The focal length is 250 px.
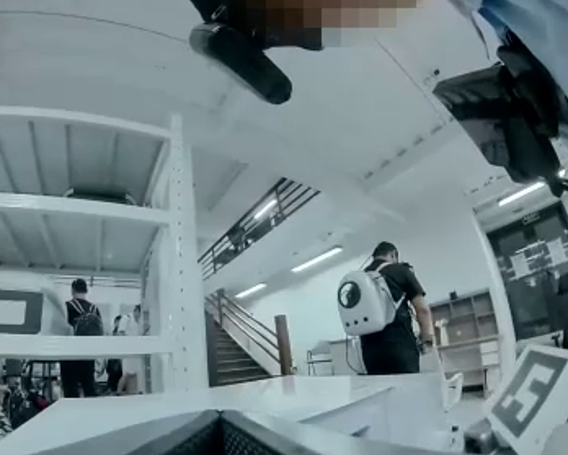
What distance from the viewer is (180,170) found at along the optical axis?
902 mm

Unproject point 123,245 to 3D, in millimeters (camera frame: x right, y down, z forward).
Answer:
(-651, 47, 878)

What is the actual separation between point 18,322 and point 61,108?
1.609 meters

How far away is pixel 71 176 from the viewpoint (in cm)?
95.7

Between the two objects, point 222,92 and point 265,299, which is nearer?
point 222,92

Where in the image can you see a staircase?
(235,351)

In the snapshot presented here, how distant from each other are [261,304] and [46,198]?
17.633ft

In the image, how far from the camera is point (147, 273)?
1024 mm

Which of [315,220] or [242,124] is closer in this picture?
[242,124]

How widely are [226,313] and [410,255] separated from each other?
3688 mm

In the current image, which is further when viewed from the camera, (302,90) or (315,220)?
(315,220)

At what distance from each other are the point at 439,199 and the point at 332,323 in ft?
8.742

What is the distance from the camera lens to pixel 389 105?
7.780 feet

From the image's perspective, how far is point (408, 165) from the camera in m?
2.931

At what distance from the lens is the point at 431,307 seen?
10.912 feet

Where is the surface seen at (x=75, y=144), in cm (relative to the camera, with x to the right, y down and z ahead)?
(-84.3, -41.7, 83.6)

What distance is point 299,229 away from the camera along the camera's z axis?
4.208 metres

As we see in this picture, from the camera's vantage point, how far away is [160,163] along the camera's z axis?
3.493 feet
